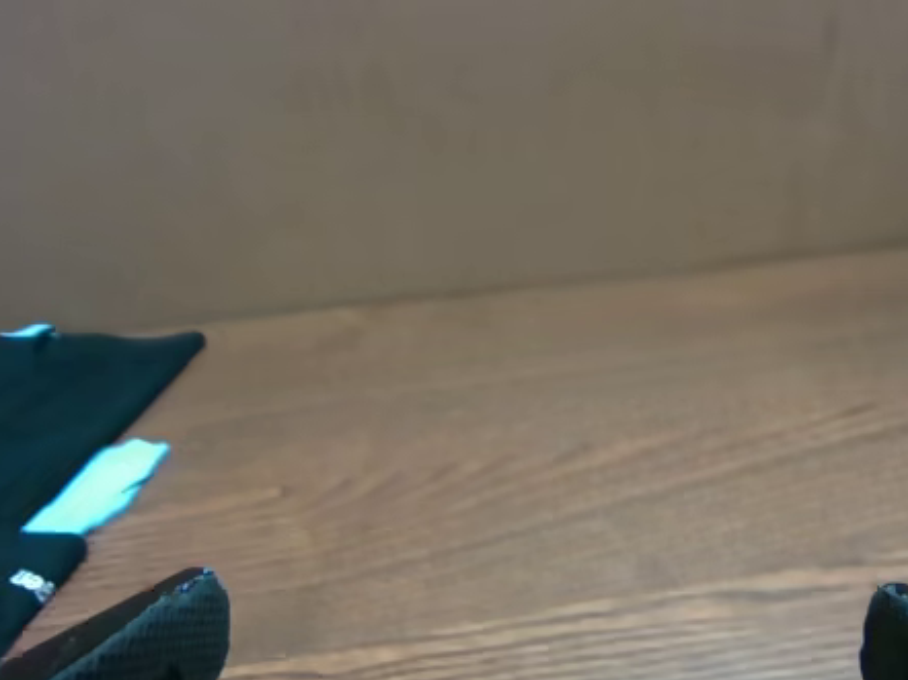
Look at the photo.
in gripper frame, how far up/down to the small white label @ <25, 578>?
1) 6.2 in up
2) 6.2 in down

2

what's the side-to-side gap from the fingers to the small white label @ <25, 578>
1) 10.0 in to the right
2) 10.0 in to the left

2

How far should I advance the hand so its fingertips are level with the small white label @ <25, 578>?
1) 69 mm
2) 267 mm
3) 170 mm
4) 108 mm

3

